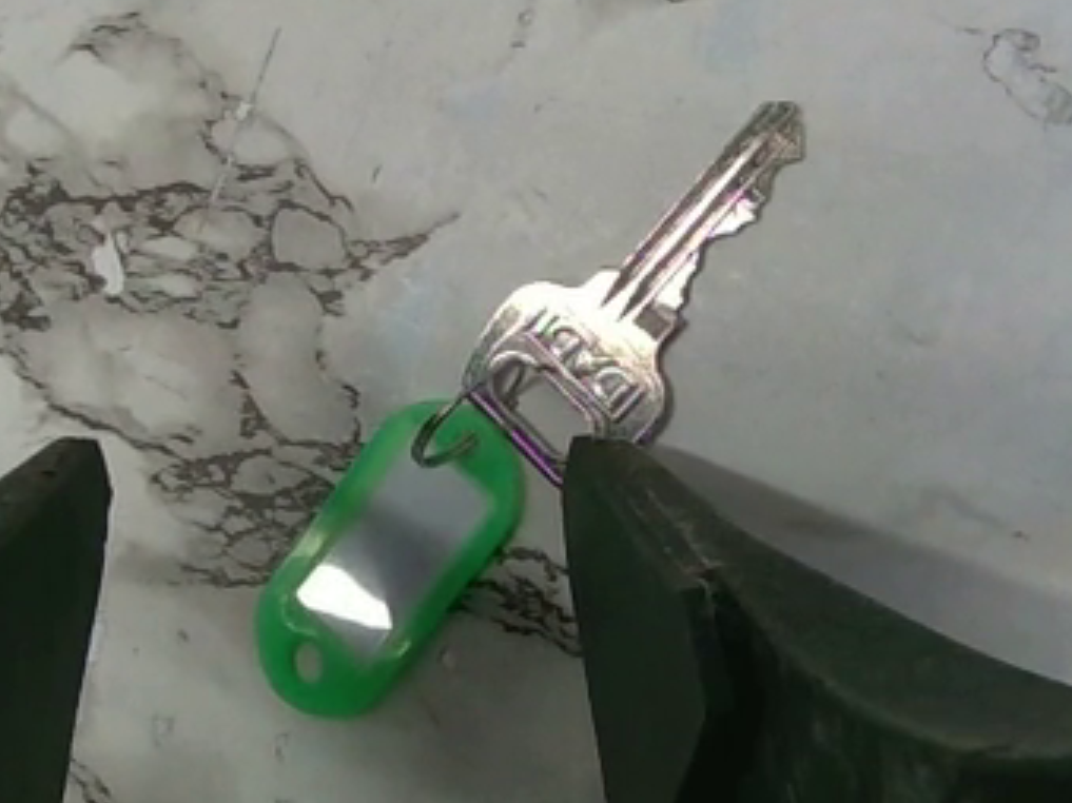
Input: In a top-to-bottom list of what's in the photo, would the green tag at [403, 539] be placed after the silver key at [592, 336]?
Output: yes
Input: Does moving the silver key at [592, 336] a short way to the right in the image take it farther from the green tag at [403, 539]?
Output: yes
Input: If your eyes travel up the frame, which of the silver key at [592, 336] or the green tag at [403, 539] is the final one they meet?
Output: the silver key
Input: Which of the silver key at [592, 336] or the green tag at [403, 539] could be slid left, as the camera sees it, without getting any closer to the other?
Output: the green tag
